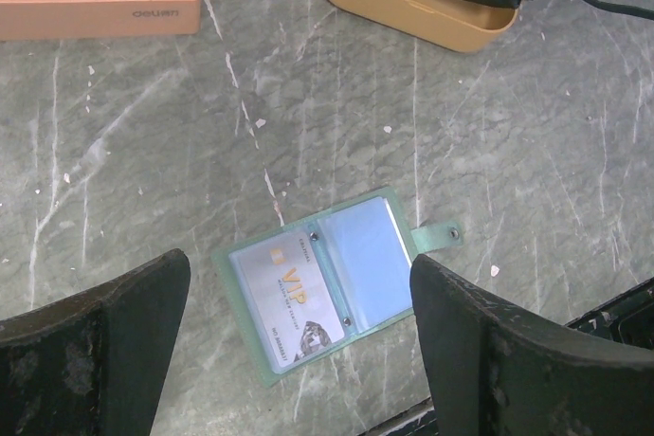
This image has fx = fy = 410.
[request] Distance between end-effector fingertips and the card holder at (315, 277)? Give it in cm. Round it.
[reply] Around 16 cm, I'd say.
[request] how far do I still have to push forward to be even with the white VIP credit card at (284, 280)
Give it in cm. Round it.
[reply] 7 cm ahead.
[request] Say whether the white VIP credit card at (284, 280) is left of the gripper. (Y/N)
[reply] Y
